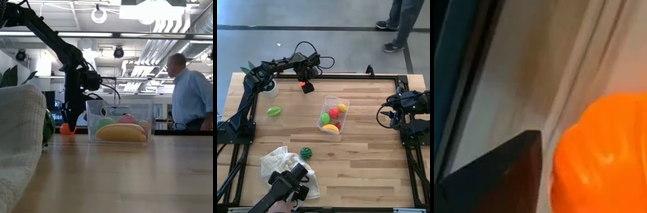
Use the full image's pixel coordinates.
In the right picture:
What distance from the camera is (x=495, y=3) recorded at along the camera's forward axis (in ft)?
0.351

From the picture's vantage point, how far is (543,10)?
0.108 meters

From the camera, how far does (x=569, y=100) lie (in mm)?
117

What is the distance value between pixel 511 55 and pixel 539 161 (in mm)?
30

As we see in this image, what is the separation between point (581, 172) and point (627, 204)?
0.013 metres

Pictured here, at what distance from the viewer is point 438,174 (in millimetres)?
129

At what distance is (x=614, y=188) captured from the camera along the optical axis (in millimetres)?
92

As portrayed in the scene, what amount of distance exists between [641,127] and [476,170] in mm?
37

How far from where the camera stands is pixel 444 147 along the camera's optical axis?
0.119 meters

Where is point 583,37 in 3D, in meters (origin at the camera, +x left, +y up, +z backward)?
(-0.012, 0.018, -0.108)

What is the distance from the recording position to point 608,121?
9.7cm

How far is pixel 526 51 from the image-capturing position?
0.114 metres

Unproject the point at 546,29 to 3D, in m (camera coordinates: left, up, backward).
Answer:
(-0.002, 0.020, -0.110)

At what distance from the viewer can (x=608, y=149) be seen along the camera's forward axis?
9.4cm

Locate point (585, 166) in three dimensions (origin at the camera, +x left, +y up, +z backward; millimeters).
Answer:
(-10, -14, -95)
